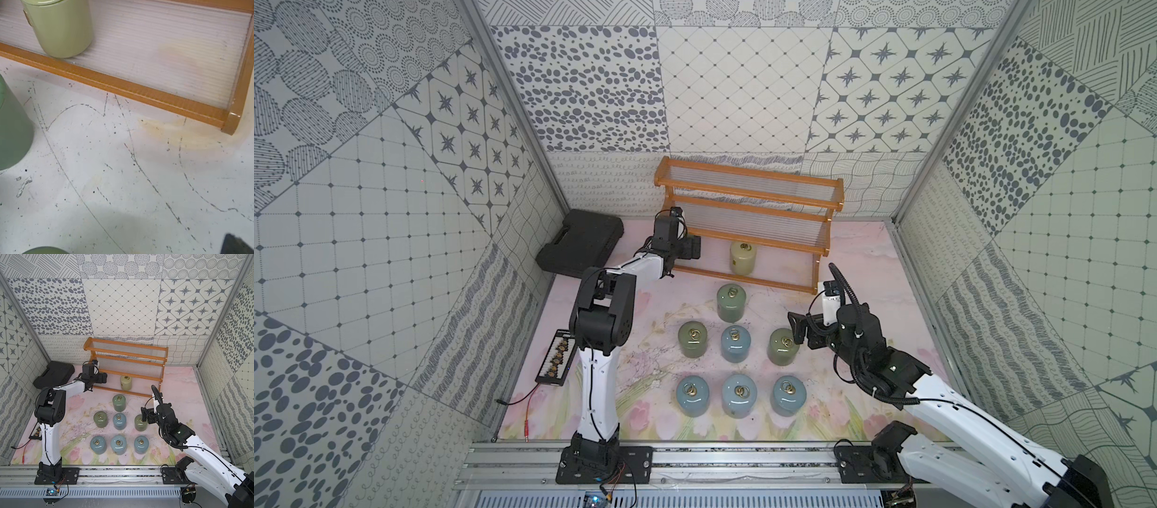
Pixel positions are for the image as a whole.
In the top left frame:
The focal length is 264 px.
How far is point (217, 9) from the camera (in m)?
0.359
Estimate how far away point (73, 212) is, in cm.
26.8
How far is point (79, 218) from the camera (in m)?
0.264
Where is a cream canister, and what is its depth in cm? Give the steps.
Pixel: (56, 5)
Edges: (25, 15), (88, 2)
Size in pixels = sqrt((88 - 25)^2 + (15 - 2)^2) = 64 px
True size: about 7.6 cm
Distance = focal length * true size / size in pixels = 264 * 7.6 / 64 = 31.3 cm
